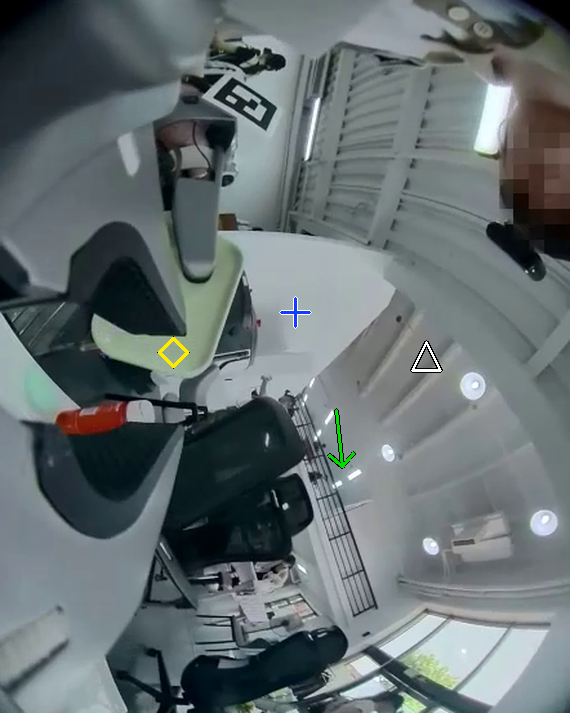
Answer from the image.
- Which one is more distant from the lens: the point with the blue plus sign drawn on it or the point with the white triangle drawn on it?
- It would be the point with the white triangle drawn on it.
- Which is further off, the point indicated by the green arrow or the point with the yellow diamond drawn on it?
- I think the point indicated by the green arrow.
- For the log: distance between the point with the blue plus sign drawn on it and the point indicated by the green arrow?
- About 15.7 feet.
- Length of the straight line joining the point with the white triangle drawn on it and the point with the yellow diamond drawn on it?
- It's about 18.4 feet.
